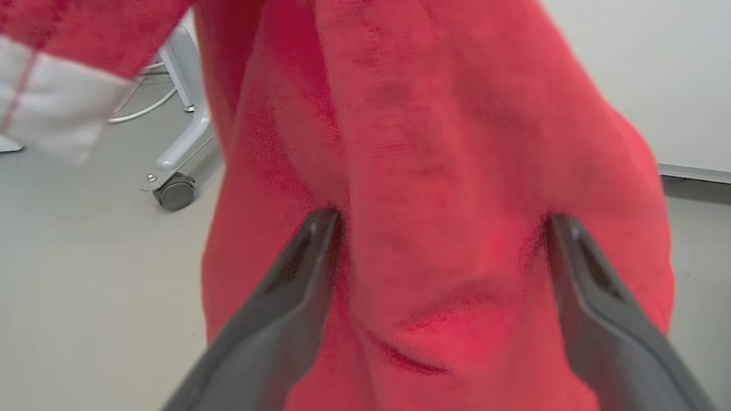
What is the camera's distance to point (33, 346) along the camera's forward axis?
30.11 inches

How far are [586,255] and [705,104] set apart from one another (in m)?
0.65

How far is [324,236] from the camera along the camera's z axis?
0.10 meters

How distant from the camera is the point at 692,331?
580mm

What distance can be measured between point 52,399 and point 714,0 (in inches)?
36.26

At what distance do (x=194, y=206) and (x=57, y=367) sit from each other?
303mm

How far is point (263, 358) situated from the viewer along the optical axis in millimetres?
76

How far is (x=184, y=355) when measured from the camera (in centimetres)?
70.2

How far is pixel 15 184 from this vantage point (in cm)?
105.7

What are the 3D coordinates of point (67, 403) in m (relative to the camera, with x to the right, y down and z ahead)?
(-0.366, 0.244, 0.690)

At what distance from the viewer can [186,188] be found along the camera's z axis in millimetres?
911

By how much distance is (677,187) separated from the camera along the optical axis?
74.1cm

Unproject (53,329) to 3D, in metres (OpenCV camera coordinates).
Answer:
(-0.430, 0.172, 0.780)

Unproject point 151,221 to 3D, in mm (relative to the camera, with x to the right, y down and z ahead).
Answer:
(-348, 26, 910)

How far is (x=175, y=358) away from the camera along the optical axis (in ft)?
2.31
